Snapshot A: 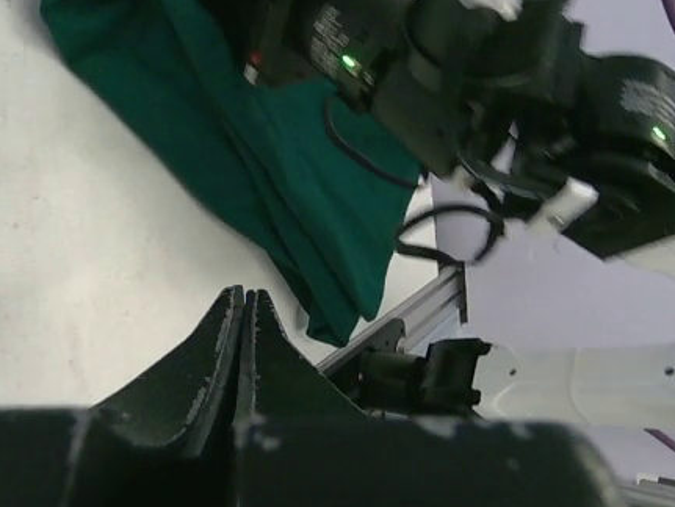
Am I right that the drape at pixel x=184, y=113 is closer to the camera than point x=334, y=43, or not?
No.
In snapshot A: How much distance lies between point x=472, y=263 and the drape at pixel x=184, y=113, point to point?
That's roughly 62.1 cm.
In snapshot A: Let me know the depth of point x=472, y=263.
Somewhere near 90.9 cm.
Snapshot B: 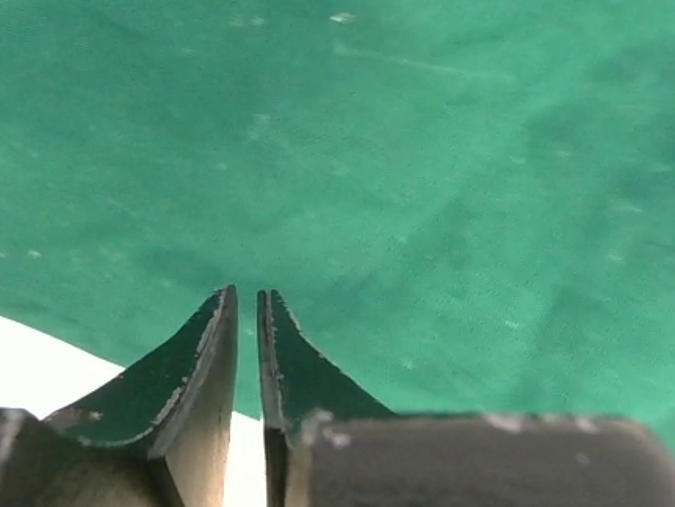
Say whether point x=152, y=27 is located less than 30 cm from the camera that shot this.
Yes.
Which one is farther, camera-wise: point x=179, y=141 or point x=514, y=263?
I'd go with point x=514, y=263.
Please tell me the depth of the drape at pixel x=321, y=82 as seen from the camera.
Roughly 17.9 cm.
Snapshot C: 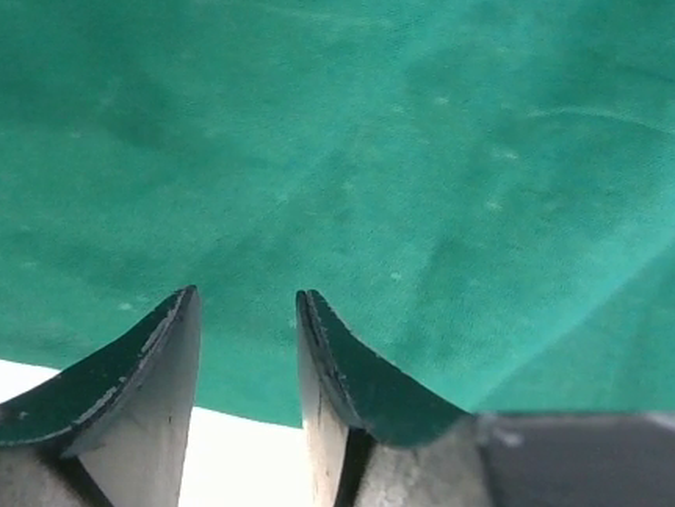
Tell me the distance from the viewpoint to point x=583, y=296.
That's 21.5 cm.
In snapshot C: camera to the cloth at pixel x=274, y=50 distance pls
I'd say 16.6 cm.
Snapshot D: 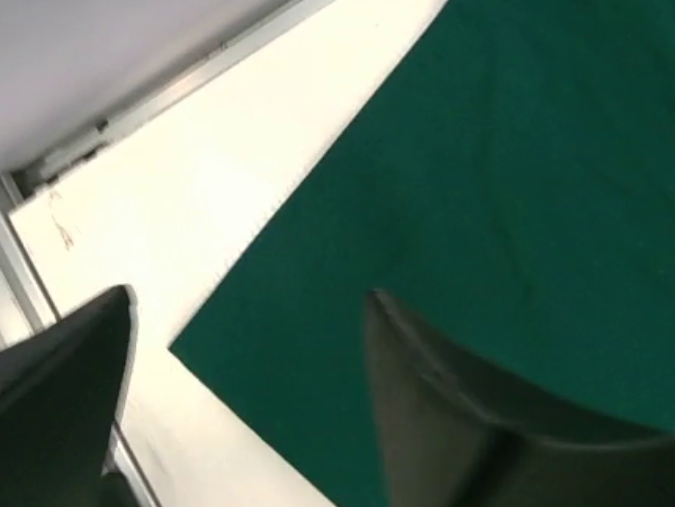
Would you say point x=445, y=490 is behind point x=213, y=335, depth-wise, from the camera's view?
No.
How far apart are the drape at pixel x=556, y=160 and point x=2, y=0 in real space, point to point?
It's about 24.8 cm.
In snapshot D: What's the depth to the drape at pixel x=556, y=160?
Roughly 29.9 cm.
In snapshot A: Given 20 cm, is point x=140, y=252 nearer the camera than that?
No.
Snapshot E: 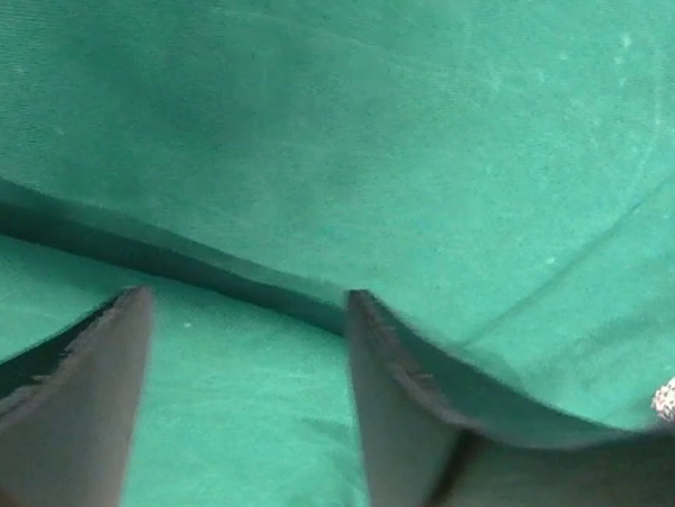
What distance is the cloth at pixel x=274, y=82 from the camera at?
It's about 14.0 cm away.
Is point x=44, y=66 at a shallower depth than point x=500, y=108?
Yes.
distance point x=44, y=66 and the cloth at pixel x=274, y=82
Straight line: 5.0 cm.
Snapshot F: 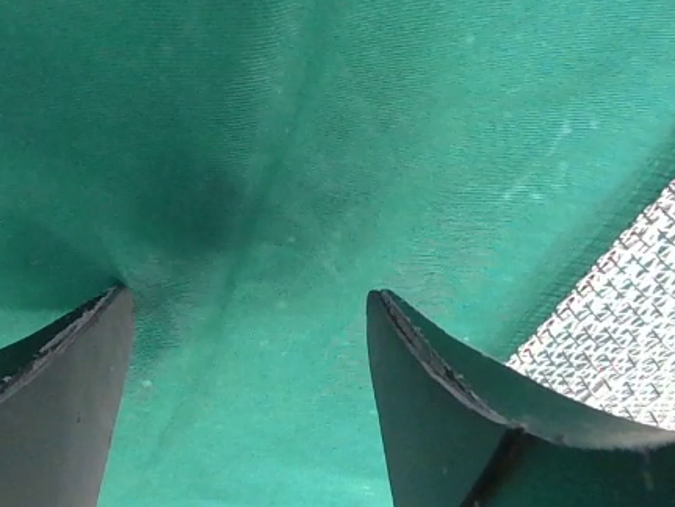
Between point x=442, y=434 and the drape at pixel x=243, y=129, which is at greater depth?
Probably the drape at pixel x=243, y=129.
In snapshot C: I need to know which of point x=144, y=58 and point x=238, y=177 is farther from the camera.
Point x=238, y=177 is deeper.
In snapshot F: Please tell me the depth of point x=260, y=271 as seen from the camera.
I'd say 15.4 cm.
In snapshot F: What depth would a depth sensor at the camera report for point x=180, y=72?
About 11.0 cm from the camera.
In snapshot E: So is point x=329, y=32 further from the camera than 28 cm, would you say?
No.
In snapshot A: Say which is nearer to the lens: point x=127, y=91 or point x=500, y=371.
That's point x=127, y=91.
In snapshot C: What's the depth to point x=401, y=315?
Roughly 21.5 cm from the viewpoint.
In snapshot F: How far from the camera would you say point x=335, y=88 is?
The camera is 12.4 cm from point x=335, y=88.
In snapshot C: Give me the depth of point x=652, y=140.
Looks like 19.4 cm.
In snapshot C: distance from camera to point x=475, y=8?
It's 18.0 cm away.
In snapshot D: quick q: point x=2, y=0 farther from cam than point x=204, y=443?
No.
